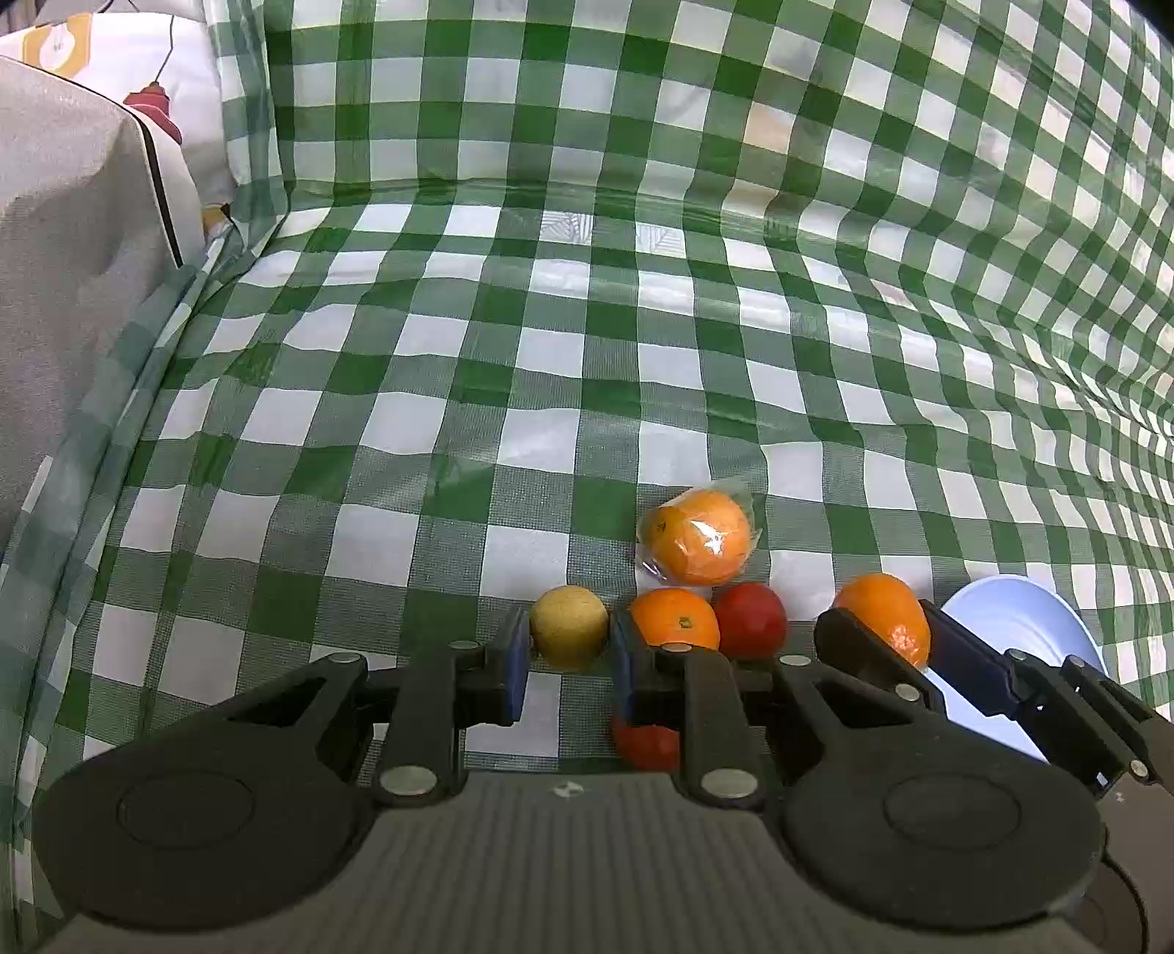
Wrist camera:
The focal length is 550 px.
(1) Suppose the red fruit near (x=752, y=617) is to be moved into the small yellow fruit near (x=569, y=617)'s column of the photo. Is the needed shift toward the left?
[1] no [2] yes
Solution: [2]
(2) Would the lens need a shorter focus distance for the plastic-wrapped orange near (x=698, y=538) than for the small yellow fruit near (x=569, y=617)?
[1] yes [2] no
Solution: [2]
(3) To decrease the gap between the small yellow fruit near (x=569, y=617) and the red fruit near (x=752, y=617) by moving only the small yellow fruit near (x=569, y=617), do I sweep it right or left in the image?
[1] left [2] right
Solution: [2]
